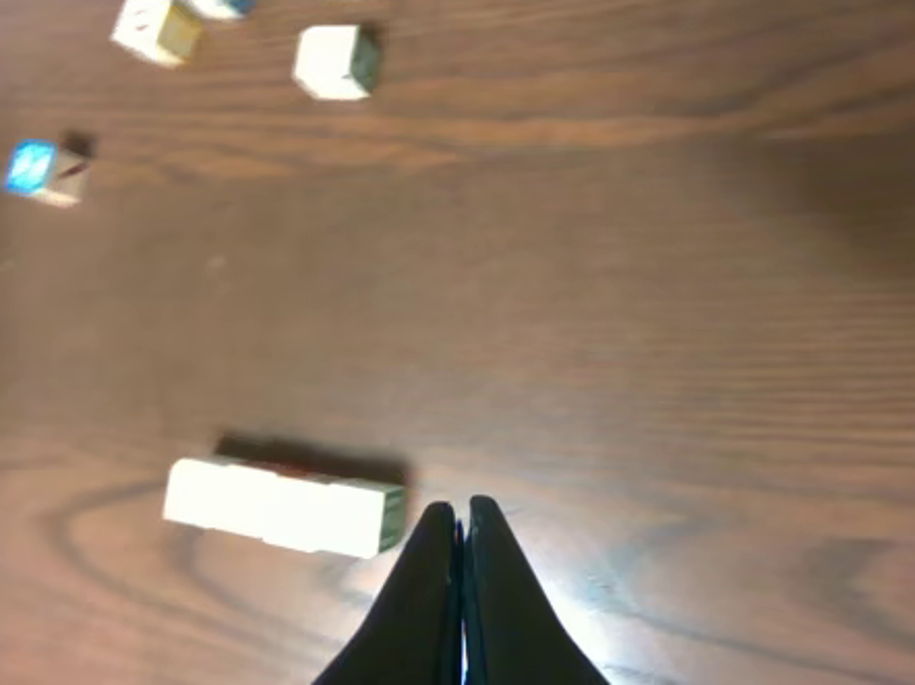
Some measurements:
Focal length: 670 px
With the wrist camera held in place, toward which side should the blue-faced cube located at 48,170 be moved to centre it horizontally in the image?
right

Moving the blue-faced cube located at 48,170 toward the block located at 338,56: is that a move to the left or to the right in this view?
right

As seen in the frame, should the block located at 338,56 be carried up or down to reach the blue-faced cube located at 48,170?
down

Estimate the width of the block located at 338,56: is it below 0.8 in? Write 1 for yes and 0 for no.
0

